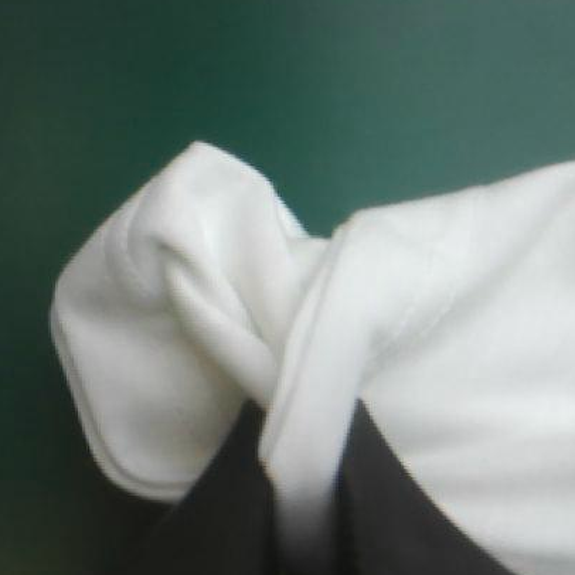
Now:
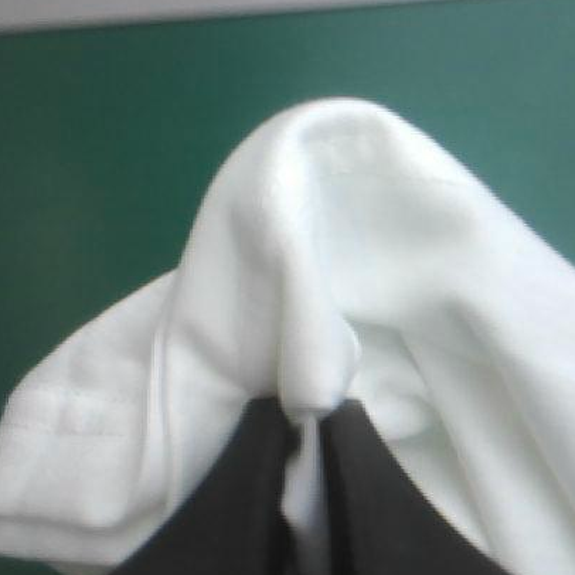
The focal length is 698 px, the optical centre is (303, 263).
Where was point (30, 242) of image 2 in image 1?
out of view
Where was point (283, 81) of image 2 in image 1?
out of view
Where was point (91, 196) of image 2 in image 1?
out of view
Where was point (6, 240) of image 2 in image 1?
out of view
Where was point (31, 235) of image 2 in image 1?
out of view
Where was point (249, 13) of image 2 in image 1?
out of view
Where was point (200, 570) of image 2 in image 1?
on the gripper
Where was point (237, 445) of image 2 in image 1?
on the gripper
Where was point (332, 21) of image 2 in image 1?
out of view
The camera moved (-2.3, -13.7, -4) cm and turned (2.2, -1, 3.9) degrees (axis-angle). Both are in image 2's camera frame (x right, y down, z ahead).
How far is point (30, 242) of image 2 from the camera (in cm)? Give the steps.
In image 1: out of view, so can't triangulate
Depth ≈ 27.5 cm
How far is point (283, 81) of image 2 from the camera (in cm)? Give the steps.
In image 1: out of view, so can't triangulate
Depth ≈ 30.1 cm
